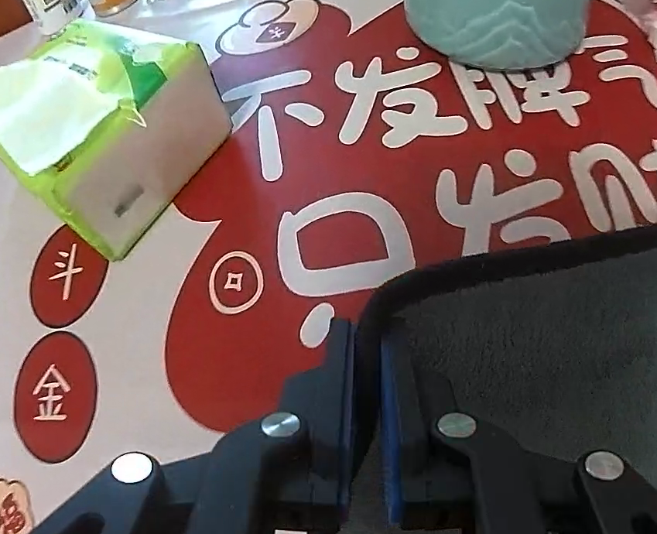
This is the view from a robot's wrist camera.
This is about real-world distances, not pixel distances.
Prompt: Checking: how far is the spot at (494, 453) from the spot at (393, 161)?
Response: The distance is about 6.8 inches.

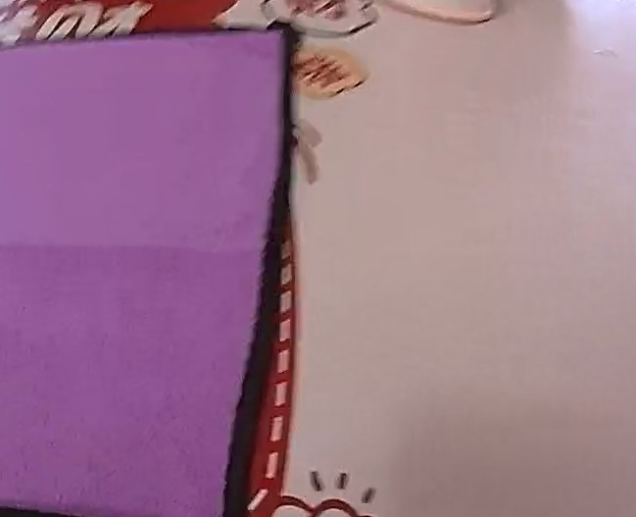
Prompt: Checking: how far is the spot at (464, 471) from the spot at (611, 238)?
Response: The distance is about 6.6 inches.

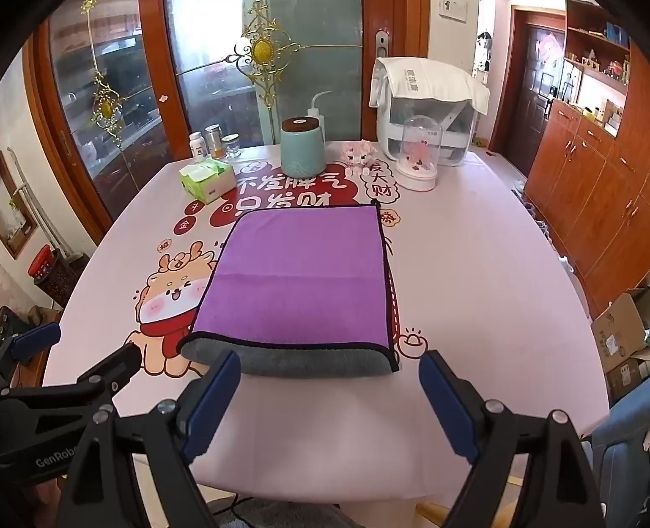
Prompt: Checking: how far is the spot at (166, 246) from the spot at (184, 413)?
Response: The distance is about 20.1 inches.

